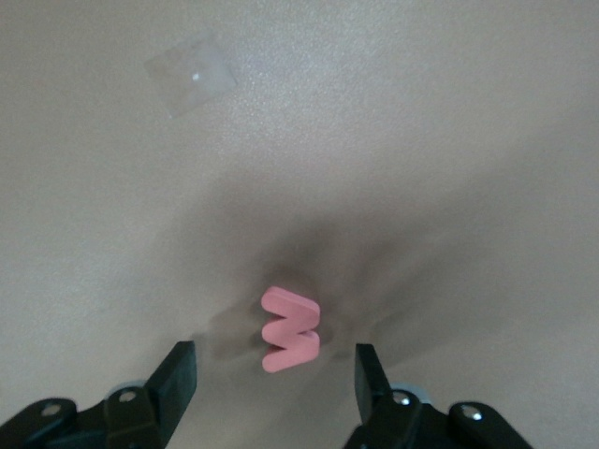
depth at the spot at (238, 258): 6 in
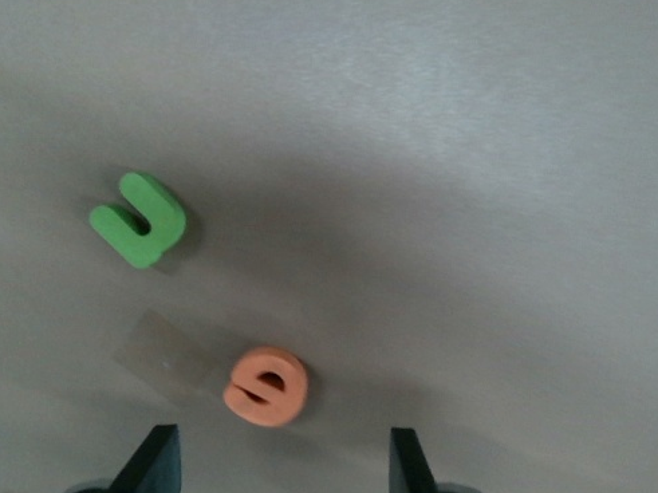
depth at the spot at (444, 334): 7 in
